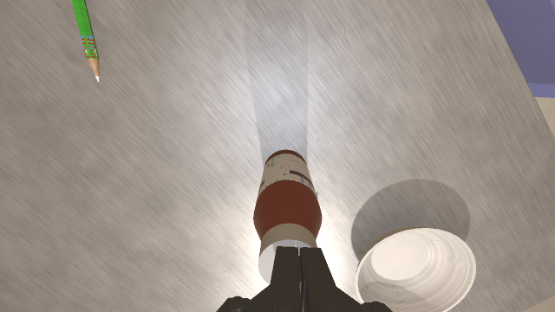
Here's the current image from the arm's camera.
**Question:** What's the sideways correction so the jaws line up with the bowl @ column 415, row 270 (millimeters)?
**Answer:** 149 to the right

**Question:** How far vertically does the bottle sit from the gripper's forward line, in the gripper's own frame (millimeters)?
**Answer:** 11 up

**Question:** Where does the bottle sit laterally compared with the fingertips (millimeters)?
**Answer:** 5 to the left

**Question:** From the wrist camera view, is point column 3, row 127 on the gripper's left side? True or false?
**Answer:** True.

